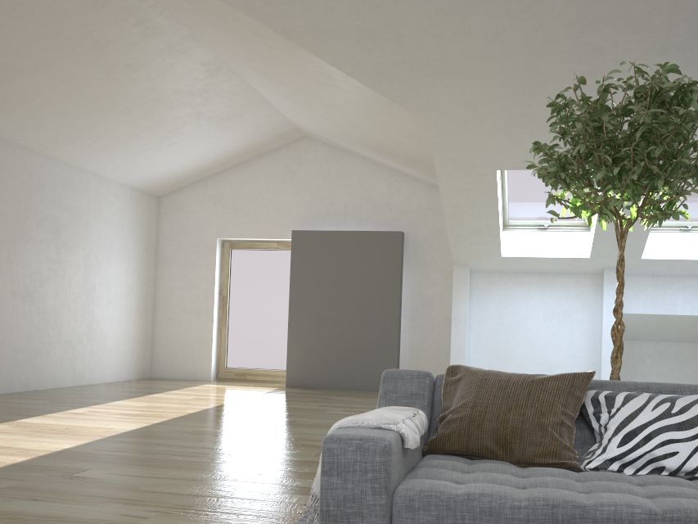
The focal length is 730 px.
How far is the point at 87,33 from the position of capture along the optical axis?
686 centimetres

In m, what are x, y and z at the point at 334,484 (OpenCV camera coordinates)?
(-0.04, 0.62, 2.00)

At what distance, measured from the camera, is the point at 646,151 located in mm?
2800

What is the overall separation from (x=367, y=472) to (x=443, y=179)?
5.80 m

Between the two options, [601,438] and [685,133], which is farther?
[685,133]

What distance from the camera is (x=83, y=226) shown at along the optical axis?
9602mm

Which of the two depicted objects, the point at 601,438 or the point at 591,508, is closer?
the point at 591,508

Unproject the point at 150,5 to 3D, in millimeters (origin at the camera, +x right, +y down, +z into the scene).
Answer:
(-1752, -2269, 6757)

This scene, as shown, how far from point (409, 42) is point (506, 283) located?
415 centimetres

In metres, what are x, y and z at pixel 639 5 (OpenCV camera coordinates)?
(2.08, -1.83, 5.22)

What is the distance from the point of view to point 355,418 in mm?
2183

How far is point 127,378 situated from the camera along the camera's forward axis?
34.6 ft

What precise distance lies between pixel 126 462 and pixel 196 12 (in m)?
3.96

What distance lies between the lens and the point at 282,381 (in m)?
10.9

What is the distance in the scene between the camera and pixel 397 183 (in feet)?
34.6

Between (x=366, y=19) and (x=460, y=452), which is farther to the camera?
(x=366, y=19)

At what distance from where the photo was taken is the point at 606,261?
8.61m

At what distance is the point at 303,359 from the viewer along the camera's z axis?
33.8 feet

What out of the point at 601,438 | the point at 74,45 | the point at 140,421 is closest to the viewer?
the point at 601,438

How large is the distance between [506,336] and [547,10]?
468 centimetres

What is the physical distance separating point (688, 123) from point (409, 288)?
7.61 metres

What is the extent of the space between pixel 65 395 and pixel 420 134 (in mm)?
4795

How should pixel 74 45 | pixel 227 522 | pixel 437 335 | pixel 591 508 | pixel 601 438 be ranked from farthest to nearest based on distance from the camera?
pixel 437 335 > pixel 74 45 > pixel 227 522 > pixel 601 438 > pixel 591 508
